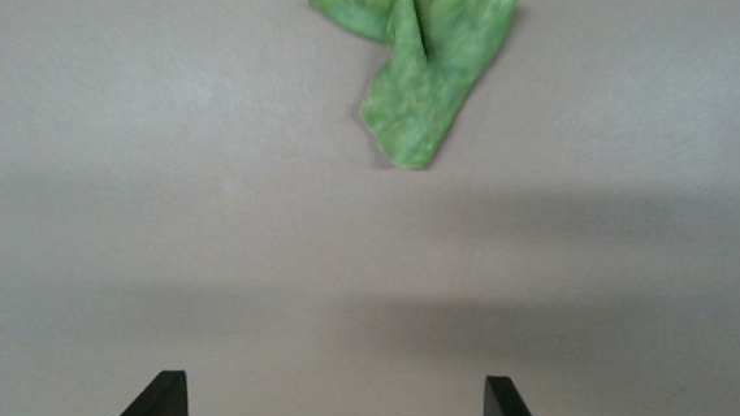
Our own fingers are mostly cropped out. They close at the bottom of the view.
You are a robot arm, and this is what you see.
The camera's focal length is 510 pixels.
Operator: Tell me how to nudge the arm so it's aiming right at the lettuce at x=419, y=61. Report lengths in cm.
Robot: 4.0 right / 13.6 up
Operator: Camera-to-lettuce at x=419, y=61 range (cm)? Number only.
Robot: 29.0
